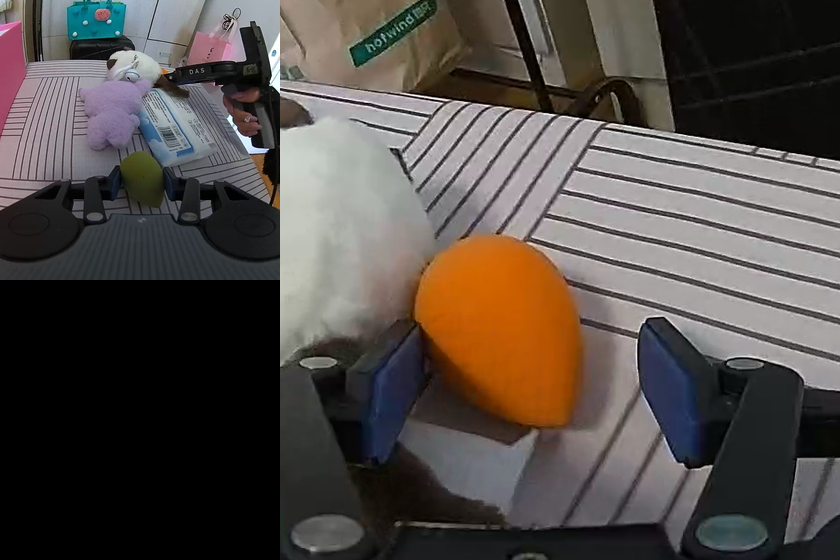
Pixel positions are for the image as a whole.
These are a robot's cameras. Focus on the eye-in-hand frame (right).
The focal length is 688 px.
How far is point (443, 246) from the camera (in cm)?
21.9
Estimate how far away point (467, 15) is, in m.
1.37
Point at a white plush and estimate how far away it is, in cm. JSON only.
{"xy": [298, 244], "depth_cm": 14.7}
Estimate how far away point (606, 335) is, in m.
0.18
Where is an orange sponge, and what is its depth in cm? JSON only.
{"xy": [505, 327], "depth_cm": 13.6}
